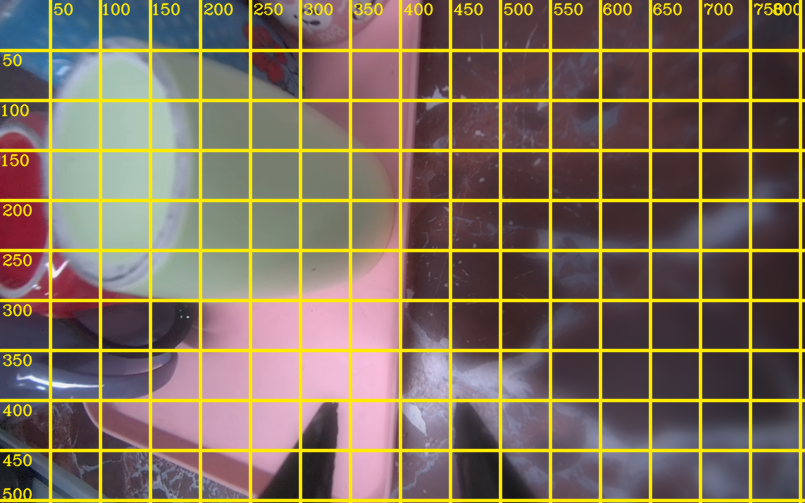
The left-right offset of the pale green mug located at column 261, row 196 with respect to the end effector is 3.2 cm to the left.
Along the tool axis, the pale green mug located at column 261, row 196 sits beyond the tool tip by 1.0 cm.
